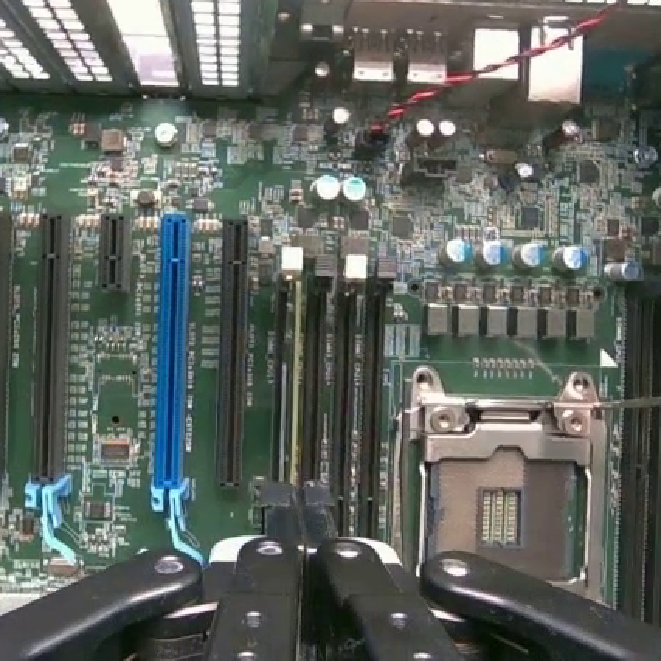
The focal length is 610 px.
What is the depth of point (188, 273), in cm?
21.1
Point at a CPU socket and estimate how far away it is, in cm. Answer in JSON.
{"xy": [505, 498], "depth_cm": 21.2}
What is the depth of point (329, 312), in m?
0.21
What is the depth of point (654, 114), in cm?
21.8
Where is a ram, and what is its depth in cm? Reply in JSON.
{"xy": [297, 384], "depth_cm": 21.0}
